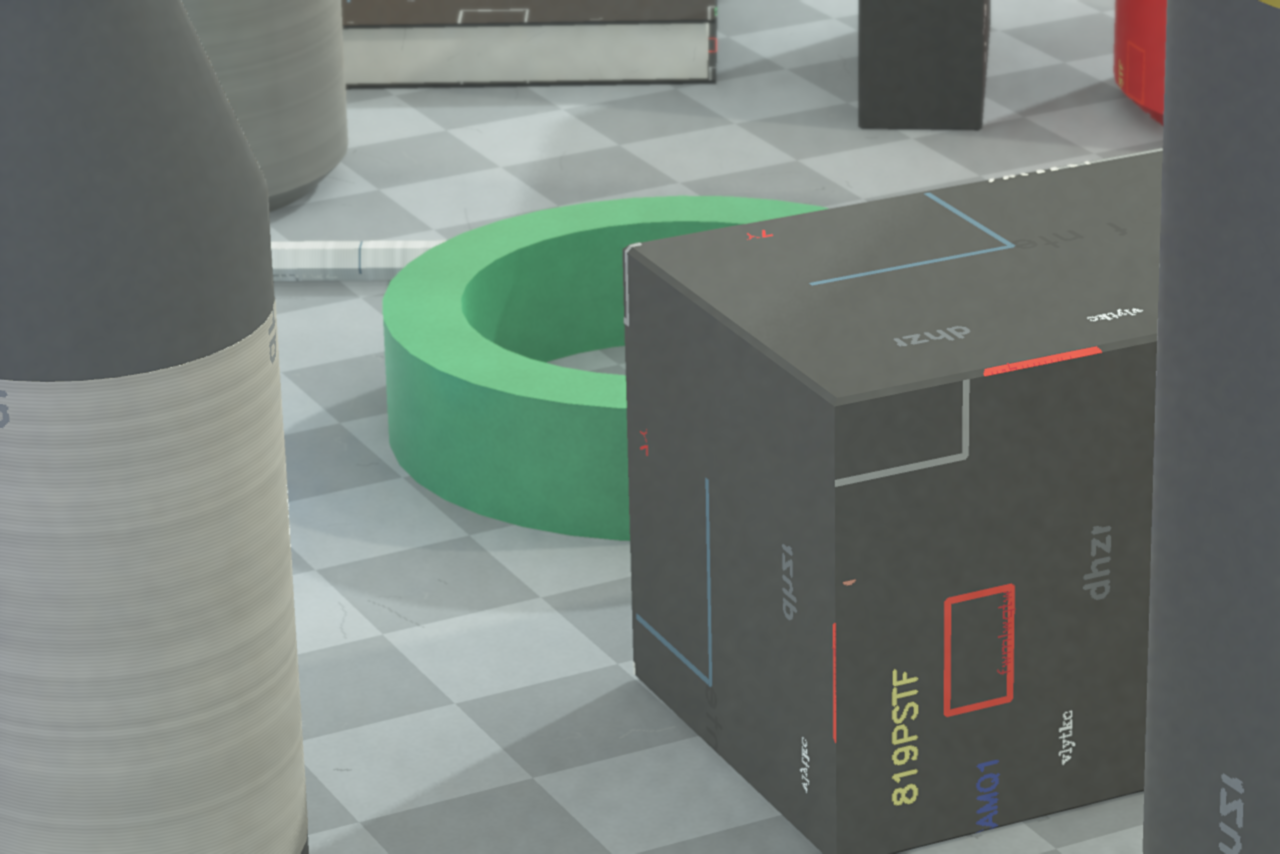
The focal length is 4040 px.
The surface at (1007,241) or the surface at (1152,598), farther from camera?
The surface at (1007,241).
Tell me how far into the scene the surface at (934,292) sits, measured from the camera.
Its depth is about 0.576 m.
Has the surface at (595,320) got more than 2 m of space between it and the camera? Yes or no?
no
